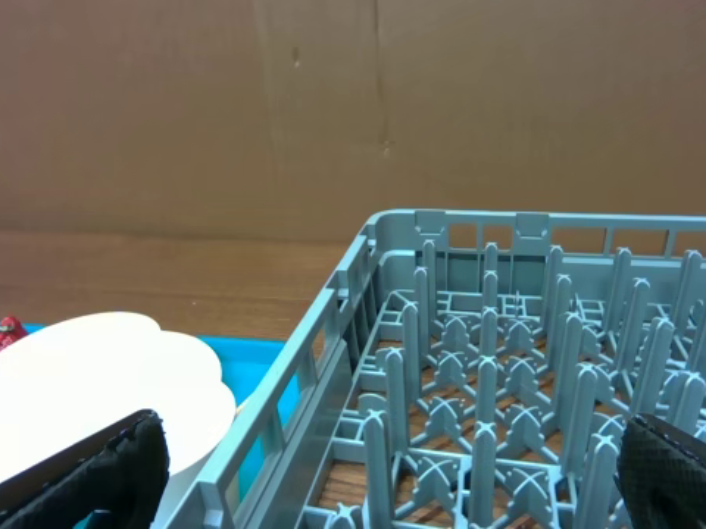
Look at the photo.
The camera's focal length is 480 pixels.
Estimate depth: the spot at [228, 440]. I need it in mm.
213 mm

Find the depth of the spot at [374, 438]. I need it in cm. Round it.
23 cm

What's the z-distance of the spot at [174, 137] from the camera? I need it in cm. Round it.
67 cm

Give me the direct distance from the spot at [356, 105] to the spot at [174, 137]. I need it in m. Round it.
0.26 m

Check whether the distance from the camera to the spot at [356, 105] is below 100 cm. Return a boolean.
true

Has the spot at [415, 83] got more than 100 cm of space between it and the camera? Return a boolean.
false

